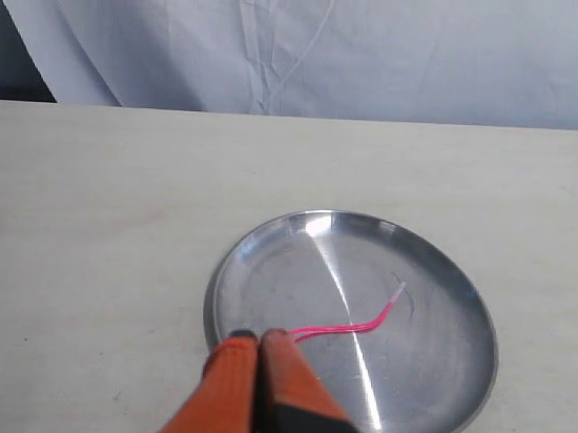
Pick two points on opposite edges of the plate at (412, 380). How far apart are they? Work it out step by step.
Physical size ≈ 26.2 cm
Edge pixels: (238, 242), (487, 398)
Size in the image = √((487 − 238)² + (398 − 242)²) = 294 px
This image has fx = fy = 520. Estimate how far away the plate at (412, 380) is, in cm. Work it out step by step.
Depth = focal length × physical size ÷ size in the image = 520 × 26.2 ÷ 294 = 46.3 cm
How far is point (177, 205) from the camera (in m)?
0.57
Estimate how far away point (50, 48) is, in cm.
78.6
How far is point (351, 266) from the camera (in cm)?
53.5
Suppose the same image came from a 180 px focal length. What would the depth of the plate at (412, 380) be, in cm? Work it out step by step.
Depth = focal length × physical size ÷ size in the image = 180 × 26.2 ÷ 294 = 16.0 cm
